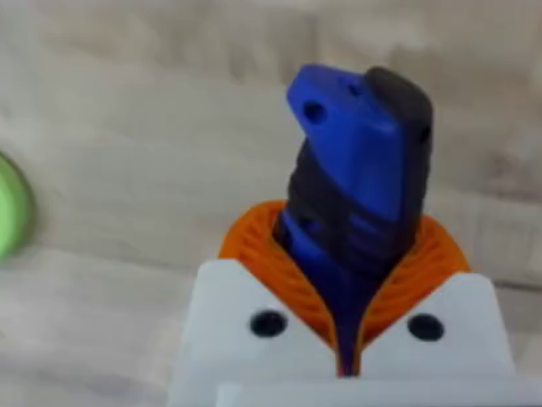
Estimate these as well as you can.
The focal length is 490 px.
**Question:** From where this photo was taken, how far away is the point at column 155, row 401? In meters, please.
**Answer:** 0.394m

**Question:** What is the distance between the point at column 155, row 401 and the point at column 141, row 231, measured point to point? In meters, please.
**Answer:** 0.139m

**Question:** Find the distance between the point at column 141, row 231 and the camera. In meters, please.
**Answer:** 0.358m

**Question:** What's the camera's distance to the point at column 208, row 133? In meters, please.
**Answer:** 0.328m

